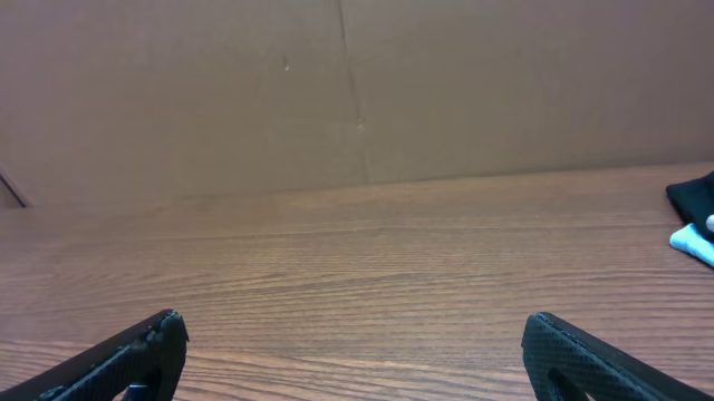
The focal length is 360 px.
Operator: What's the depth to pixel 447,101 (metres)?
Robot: 0.556 metres.
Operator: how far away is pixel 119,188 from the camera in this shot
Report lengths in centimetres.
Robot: 76.8 centimetres.
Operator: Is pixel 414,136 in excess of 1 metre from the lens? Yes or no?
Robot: No.
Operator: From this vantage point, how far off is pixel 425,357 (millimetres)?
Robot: 305 millimetres.
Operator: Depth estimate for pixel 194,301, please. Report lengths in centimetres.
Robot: 42.5 centimetres.
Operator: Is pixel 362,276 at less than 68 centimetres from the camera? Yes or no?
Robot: Yes.
